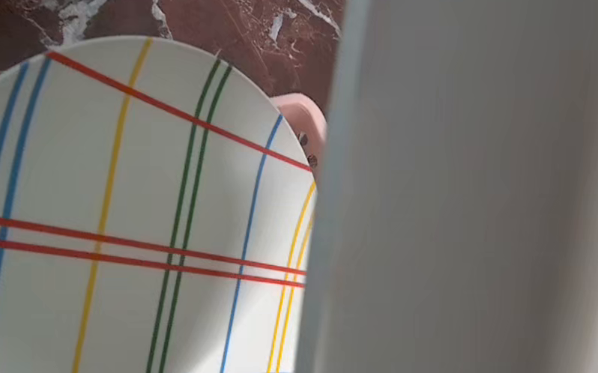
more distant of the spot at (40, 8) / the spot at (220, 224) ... The spot at (40, 8)
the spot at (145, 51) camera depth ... 0.23 m
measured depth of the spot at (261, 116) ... 0.29 m
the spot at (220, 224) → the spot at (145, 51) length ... 0.09 m
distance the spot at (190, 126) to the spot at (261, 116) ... 0.05 m
